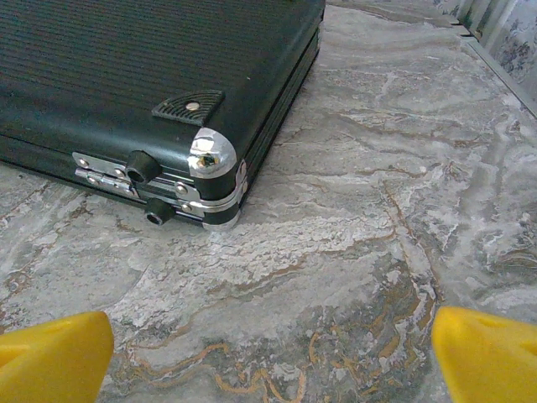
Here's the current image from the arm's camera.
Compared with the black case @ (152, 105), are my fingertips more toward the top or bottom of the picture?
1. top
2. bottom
2
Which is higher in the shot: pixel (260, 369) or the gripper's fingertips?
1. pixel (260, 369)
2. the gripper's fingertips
2
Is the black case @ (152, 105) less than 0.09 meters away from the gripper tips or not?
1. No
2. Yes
1
